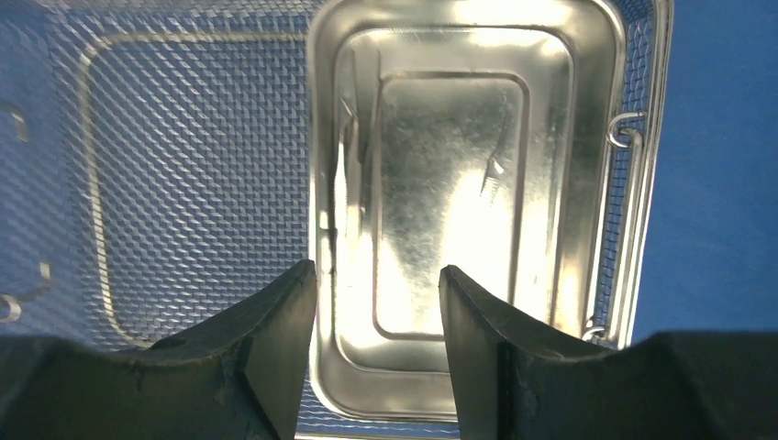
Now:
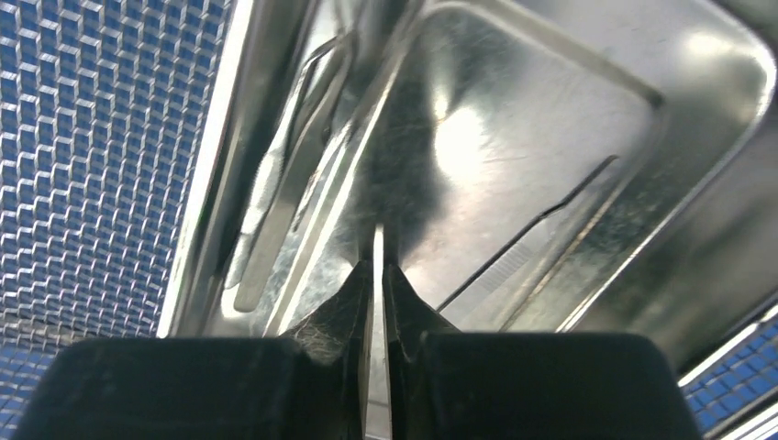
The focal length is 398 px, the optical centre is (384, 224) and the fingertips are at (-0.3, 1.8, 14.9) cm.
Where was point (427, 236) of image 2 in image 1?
[437, 192]
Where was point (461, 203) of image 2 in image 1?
[442, 169]
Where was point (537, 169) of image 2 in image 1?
[472, 137]
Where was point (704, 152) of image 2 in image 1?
[557, 88]
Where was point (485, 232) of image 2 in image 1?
[465, 179]
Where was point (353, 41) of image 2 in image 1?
[358, 115]
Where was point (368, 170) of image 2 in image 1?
[388, 171]
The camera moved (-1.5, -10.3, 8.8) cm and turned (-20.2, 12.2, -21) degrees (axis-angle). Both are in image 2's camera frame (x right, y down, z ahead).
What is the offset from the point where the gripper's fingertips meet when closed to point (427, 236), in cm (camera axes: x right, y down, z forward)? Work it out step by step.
Same point in image 1: (437, 192)
Lens distortion: small
Corrected for the turn = (437, 192) rotated by (20.2, -12.2, 21) degrees = (390, 52)
Disparity in y = 52 - 236 = -184 px
Pixels from centre = 52 - 224 = -172 px
Depth = (focal length · move down - pixels from centre · move ahead) / disparity = (398 · (-10.3) - (-172) · 8.8) / (-184) = (-4099.4 - (-1513.6)) / (-184) = -2585.8 / (-184) = 14.1 cm
Right of the camera = (x - centre x) · depth / focal length = (427 - 384) · 14.1 / 398 = 1.5 cm
Down from the camera = (y - centre y) · depth / focal length = (236 - 224) · 14.1 / 398 = 0.4 cm
From the fingertips = (right, down, depth) - fingertips = (1.5, 0.4, 14.1) - (-0.3, 1.8, 14.9) = (1.8, -1.4, -0.8) cm
Between the fingers? maybe
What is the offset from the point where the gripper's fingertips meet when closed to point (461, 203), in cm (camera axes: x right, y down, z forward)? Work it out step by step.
Same point in image 1: (442, 169)
Lens distortion: small
Corrected for the turn = (442, 169) rotated by (20.2, -12.2, 21) degrees = (404, 29)
Disparity in y = 29 - 203 = -174 px
Pixels from centre = 29 - 224 = -195 px
Depth = (focal length · move down - pixels from centre · move ahead) / disparity = (398 · (-10.3) - (-195) · 8.8) / (-174) = (-4099.4 - (-1716)) / (-174) = -2383.4 / (-174) = 13.7 cm
Right of the camera = (x - centre x) · depth / focal length = (461 - 384) · 13.7 / 398 = 2.7 cm
Down from the camera = (y - centre y) · depth / focal length = (203 - 224) · 13.7 / 398 = -0.7 cm
From the fingertips = (right, down, depth) - fingertips = (2.7, -0.7, 13.7) - (-0.3, 1.8, 14.9) = (3.0, -2.5, -1.2) cm
Between the fingers? no
